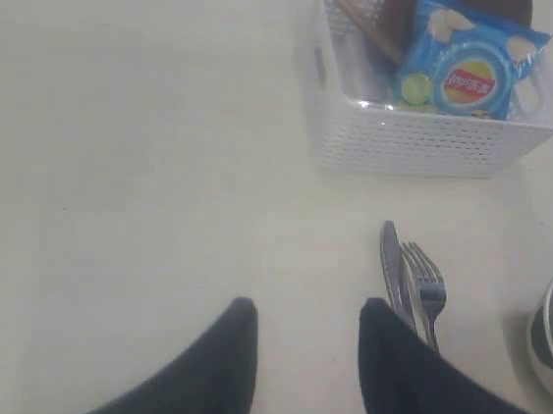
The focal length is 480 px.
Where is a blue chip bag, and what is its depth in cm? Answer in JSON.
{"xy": [468, 56], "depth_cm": 38.6}
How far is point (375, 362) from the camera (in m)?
0.099
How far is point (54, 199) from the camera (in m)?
0.345
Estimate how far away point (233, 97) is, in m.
0.443
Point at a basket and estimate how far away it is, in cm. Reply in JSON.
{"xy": [357, 132], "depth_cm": 37.5}
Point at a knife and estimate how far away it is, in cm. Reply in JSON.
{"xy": [394, 270], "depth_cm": 38.6}
